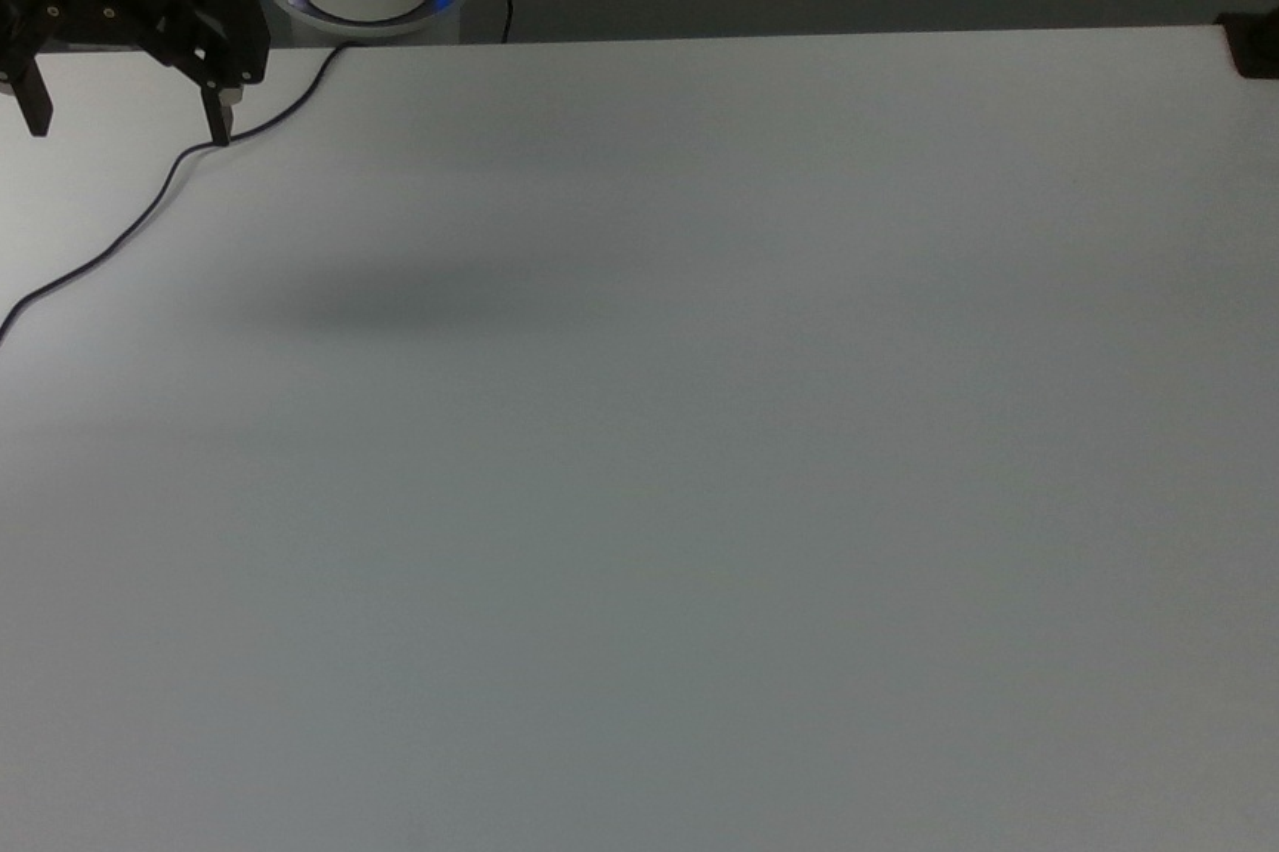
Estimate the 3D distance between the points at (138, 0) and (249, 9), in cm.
4.9
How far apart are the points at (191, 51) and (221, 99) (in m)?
0.034
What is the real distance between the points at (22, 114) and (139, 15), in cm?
9.9
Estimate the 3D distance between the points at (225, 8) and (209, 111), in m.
0.067
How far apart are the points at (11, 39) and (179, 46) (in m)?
0.077
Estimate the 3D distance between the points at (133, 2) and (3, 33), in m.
0.086
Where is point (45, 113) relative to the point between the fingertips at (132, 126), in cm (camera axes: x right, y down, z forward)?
-4.3, -0.6, -0.3
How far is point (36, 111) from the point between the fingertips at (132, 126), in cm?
4.6
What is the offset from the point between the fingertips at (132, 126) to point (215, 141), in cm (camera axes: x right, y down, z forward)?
4.4, 1.1, -1.1
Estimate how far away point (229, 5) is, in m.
0.583
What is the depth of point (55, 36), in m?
0.607
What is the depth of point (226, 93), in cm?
63.6
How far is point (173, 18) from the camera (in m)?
0.619
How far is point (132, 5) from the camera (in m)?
0.587
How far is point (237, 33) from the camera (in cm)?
59.7
